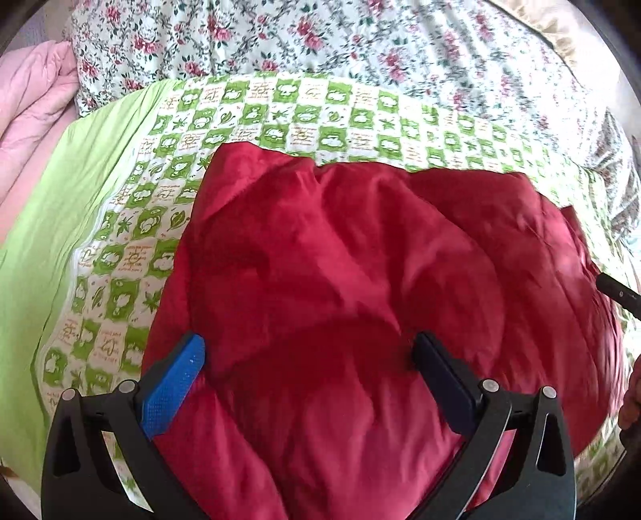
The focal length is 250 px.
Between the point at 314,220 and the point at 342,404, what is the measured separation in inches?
3.70

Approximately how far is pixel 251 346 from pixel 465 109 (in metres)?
0.524

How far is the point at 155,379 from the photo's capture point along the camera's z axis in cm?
6.9

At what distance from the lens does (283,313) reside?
4.24 inches

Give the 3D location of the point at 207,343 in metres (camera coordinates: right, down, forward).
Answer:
(-0.048, 0.038, 0.105)

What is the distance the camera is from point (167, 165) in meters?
0.283

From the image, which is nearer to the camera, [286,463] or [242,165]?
[286,463]

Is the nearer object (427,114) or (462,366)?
(462,366)

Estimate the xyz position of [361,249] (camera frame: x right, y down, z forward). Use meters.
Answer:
(0.029, -0.007, 0.133)

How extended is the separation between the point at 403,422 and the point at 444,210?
141mm

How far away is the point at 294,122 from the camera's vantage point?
31.1cm

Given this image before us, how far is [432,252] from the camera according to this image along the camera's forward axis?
129 millimetres

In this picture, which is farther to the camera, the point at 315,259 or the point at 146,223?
the point at 146,223

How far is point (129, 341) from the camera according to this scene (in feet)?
0.564

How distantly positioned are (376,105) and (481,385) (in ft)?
1.287

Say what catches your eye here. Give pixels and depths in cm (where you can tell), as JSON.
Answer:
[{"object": "red jacket", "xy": [341, 280], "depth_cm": 11.8}, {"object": "floral quilt", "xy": [320, 40]}, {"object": "checked sheet", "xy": [132, 256], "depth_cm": 21.5}]

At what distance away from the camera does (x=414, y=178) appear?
0.175 metres

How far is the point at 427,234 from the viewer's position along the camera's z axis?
0.135 m
